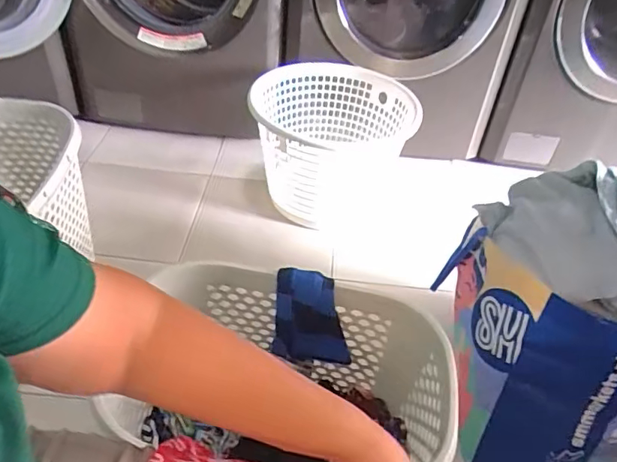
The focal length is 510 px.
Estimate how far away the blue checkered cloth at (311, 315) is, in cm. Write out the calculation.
Edge pixels: (305, 269), (305, 361)
True size ≈ 14.7 cm
Apparent size = 361 - 269 = 92 px
Depth = focal length * true size / apparent size = 510 * 14.7 / 92 = 81.5 cm
